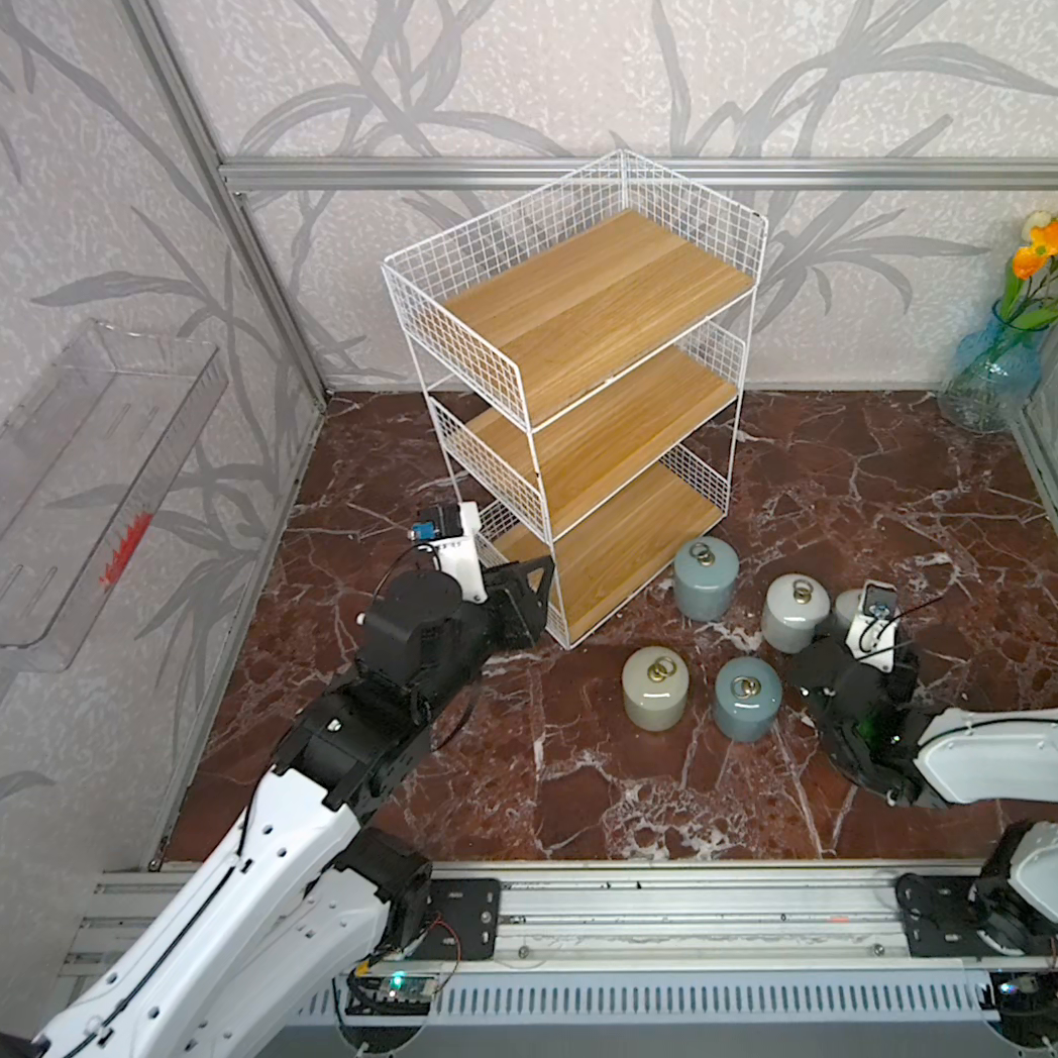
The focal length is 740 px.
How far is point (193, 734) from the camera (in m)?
0.930
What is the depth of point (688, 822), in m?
0.811
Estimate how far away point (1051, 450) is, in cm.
120.7
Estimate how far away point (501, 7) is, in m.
0.834
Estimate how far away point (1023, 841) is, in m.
0.662
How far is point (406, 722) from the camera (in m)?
0.559
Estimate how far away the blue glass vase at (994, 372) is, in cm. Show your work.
Endpoints: (965, 429), (1023, 314)
Actual span ≈ 19.9 cm
Apparent span = √((1023 − 965)² + (429 − 314)²) = 129 px
Depth = focal length × actual span / apparent span = 740 × 19.9 / 129 = 114.2 cm
